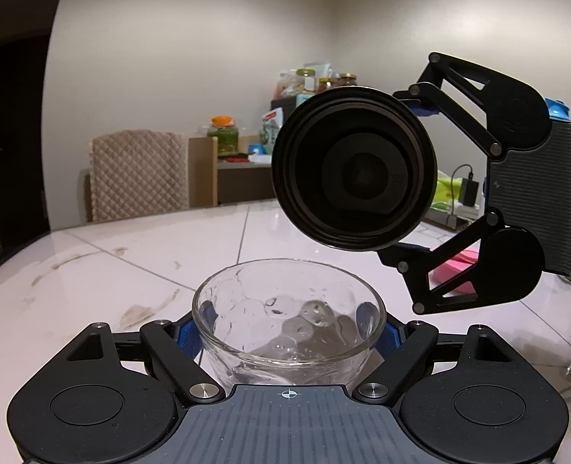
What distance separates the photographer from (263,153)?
1.317 meters

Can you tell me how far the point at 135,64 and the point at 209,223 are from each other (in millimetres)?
1019

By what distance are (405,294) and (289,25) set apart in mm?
1563

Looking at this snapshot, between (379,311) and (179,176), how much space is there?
46.63 inches

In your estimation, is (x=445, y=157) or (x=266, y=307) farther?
(x=445, y=157)

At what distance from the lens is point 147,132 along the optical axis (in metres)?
1.032

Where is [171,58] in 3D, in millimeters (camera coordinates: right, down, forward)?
(-517, -791, 1056)

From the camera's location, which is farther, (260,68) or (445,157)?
(260,68)

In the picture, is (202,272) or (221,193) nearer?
(202,272)

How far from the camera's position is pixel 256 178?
1.409 m

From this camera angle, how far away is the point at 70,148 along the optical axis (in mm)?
941

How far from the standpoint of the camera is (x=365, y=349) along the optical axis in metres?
0.095

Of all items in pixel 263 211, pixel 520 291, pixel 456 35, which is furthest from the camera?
pixel 456 35

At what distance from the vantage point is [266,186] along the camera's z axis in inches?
57.24

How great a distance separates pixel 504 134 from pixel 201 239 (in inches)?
15.79

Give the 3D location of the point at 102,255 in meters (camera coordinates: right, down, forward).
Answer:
(-0.253, 0.032, 0.339)

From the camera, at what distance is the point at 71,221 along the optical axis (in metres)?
1.026

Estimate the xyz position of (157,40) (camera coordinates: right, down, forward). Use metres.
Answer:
(-0.581, -0.874, 0.989)

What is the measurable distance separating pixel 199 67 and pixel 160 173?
54.3 centimetres

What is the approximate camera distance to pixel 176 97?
1.132 m

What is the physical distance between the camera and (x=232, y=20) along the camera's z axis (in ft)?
3.692

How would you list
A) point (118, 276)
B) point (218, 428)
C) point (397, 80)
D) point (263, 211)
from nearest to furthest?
point (218, 428), point (118, 276), point (263, 211), point (397, 80)

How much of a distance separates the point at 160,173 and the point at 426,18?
1424mm
